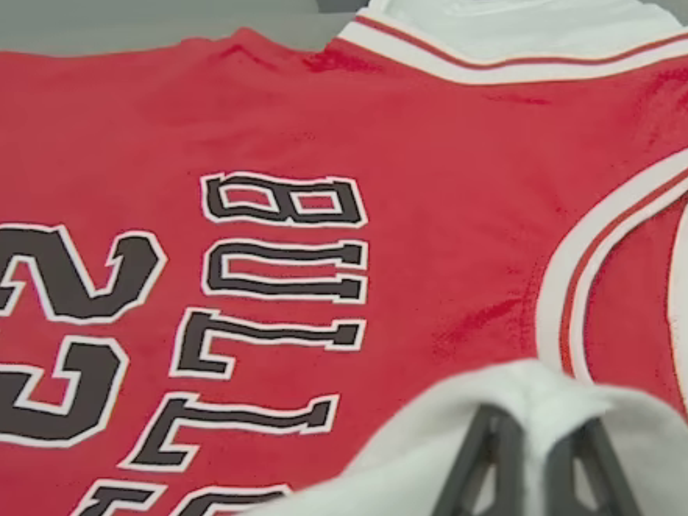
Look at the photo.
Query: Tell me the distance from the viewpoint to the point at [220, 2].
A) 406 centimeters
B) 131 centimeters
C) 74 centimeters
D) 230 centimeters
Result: C)
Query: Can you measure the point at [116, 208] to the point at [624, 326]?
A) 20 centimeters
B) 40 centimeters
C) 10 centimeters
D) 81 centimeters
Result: A)
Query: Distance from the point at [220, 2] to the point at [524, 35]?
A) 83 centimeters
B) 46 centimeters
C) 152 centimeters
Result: B)
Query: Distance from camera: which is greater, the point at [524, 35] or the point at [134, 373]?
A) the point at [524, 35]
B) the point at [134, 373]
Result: A)
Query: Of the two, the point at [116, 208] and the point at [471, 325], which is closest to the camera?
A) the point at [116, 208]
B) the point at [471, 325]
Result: B)
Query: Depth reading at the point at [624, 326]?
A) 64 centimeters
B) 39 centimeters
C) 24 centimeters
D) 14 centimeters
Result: C)
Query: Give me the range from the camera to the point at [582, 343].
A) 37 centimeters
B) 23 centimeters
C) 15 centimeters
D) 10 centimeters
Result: B)
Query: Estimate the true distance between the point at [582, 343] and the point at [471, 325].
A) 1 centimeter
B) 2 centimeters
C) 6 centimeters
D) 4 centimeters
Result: D)
